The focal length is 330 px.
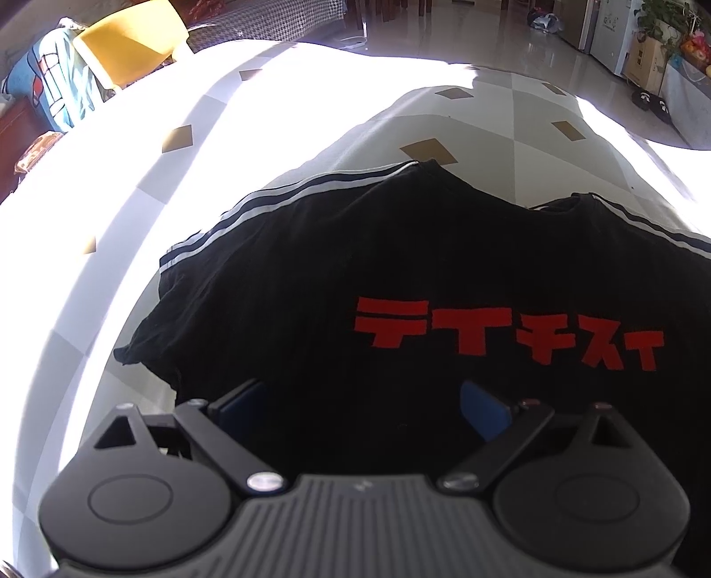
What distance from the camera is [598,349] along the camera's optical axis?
0.550ft

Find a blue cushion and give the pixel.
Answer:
[58, 89]

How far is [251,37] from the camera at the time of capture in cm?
76.6

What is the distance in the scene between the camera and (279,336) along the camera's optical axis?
0.622 feet

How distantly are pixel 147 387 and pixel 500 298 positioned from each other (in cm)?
26.4

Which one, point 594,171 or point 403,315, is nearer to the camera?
point 403,315

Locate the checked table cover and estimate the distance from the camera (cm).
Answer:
[489,119], 34.0 cm

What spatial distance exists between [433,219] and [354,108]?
30.2 cm

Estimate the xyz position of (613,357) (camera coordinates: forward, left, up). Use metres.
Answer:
(0.165, -0.159, -0.032)

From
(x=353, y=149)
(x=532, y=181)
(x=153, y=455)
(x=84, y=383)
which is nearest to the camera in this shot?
(x=153, y=455)

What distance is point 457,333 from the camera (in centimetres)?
17.9

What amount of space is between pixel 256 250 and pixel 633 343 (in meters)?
0.272

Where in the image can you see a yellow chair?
(129, 40)

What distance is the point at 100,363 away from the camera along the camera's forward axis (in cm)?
23.1

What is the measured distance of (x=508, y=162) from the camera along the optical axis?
0.294 metres

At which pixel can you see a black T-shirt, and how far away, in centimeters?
(400,266), 20.1 centimeters

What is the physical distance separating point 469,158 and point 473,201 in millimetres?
104

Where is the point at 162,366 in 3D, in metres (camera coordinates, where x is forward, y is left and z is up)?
(0.184, 0.130, -0.038)

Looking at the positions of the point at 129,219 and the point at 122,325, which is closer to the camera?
the point at 122,325

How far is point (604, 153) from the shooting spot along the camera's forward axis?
1.116ft

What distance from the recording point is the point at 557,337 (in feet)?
0.566
